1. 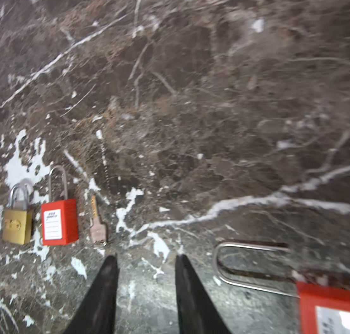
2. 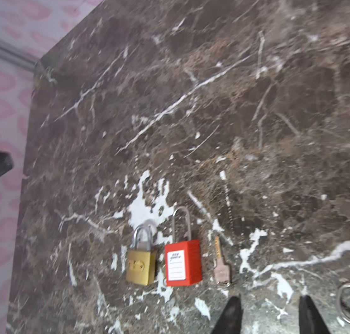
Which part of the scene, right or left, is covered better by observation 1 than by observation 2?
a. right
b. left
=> a
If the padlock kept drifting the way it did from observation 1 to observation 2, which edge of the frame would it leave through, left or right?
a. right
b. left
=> a
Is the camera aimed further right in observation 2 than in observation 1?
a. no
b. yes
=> a
